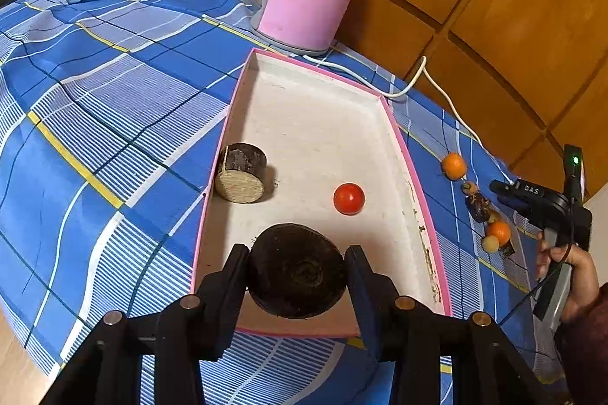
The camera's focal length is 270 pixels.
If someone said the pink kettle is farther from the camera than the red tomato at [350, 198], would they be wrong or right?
right
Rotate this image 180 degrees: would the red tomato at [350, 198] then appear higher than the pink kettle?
yes
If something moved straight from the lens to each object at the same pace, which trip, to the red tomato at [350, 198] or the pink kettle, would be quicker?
the red tomato
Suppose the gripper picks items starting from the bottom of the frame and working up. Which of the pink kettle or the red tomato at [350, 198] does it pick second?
the pink kettle
